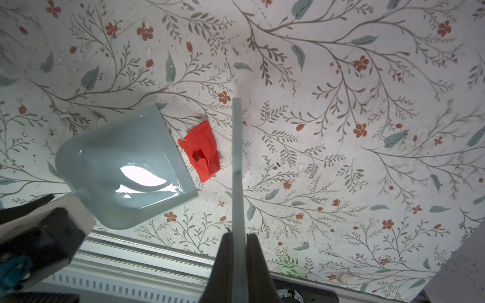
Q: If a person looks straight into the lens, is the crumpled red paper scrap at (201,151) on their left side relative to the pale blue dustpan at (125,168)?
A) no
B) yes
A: B
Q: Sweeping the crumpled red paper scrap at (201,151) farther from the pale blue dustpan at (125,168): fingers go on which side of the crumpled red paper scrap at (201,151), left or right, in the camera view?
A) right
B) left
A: B
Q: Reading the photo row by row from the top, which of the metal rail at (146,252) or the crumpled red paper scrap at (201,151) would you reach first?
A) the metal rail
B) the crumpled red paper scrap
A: B
